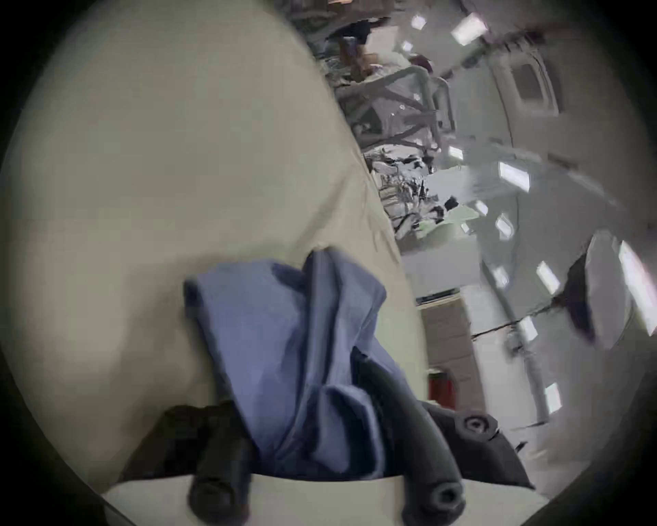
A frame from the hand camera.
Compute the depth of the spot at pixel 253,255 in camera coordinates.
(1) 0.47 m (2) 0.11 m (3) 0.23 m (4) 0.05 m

2

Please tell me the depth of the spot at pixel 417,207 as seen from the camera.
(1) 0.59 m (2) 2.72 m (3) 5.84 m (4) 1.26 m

2

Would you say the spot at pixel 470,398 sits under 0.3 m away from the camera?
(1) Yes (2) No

2

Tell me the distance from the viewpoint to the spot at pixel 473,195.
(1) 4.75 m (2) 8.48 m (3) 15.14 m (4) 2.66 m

1

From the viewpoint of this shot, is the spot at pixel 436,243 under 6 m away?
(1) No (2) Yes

2

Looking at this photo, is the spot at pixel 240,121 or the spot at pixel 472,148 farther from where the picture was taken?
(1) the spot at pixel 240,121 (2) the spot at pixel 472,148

2

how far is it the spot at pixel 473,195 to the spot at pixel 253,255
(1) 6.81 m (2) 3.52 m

1

